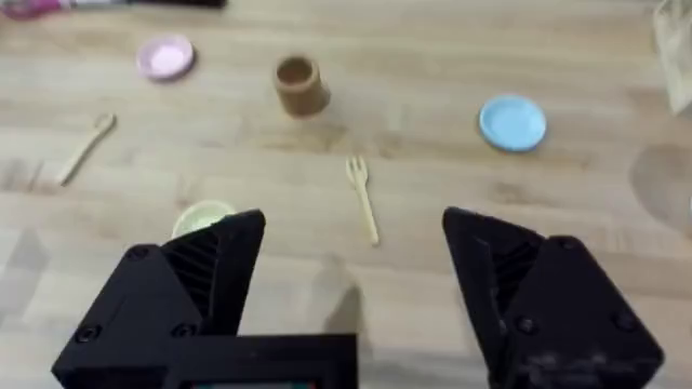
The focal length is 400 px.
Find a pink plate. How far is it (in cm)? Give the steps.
Pixel: (165, 57)
Edges: (136, 58), (196, 58)
Apparent span = 196 - 136 = 60 px
Real span ≈ 8.3 cm
Depth = focal length * real span / apparent span = 400 * 8.3 / 60 = 55.3 cm
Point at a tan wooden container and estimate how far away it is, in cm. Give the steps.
Pixel: (297, 85)
Edges: (286, 59), (313, 115)
Apparent span = sqrt((313 - 286)^2 + (115 - 59)^2) = 62 px
Real span ≈ 7.6 cm
Depth = focal length * real span / apparent span = 400 * 7.6 / 62 = 49.0 cm
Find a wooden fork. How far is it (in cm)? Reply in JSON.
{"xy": [362, 199], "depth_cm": 46.1}
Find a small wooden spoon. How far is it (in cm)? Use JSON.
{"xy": [85, 146], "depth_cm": 51.4}
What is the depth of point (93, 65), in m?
0.575
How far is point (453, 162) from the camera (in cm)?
48.0
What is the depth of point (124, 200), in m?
0.479
